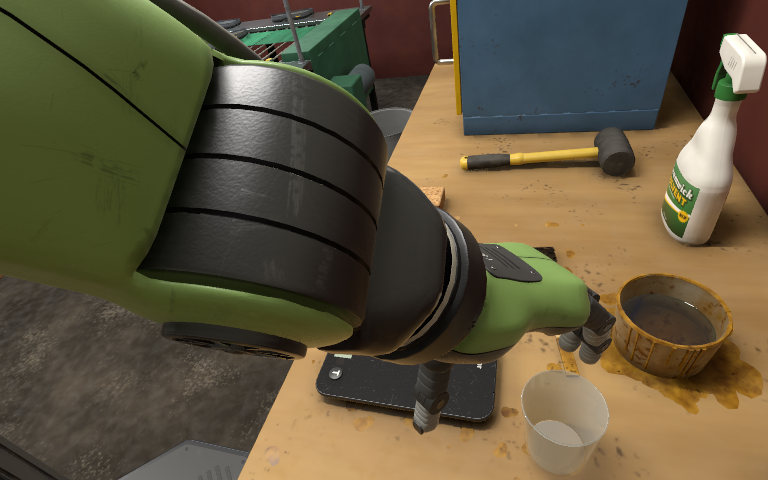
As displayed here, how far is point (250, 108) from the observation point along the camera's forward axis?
0.103 metres

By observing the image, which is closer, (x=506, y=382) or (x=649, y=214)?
(x=506, y=382)

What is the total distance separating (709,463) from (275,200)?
51.8 centimetres

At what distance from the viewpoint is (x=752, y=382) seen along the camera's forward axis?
46.3cm

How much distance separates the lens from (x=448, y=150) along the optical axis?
38.17 inches

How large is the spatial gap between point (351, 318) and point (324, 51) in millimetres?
2255

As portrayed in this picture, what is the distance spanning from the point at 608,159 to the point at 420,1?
10.350 feet

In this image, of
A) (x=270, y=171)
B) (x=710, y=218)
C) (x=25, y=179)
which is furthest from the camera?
(x=710, y=218)

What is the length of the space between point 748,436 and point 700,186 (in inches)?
12.37

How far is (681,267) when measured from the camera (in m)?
0.601

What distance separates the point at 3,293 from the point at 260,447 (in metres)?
2.559

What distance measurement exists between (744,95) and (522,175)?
0.368 meters

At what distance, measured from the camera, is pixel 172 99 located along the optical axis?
93 millimetres

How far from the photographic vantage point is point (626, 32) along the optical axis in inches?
31.16

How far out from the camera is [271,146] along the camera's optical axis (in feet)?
0.326

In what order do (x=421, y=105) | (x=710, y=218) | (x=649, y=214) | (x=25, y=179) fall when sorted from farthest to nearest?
(x=421, y=105)
(x=649, y=214)
(x=710, y=218)
(x=25, y=179)

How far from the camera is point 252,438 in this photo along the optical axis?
1.384 meters

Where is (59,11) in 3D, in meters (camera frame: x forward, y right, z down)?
(0.071, -0.055, -0.038)

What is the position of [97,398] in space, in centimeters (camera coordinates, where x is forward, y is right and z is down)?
(161.1, -109.4, 60.5)

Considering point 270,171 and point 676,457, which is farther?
point 676,457

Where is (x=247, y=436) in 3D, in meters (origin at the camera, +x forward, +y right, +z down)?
(1.393, -0.451, 0.649)

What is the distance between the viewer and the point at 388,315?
0.431ft

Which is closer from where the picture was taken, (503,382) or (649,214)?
(503,382)
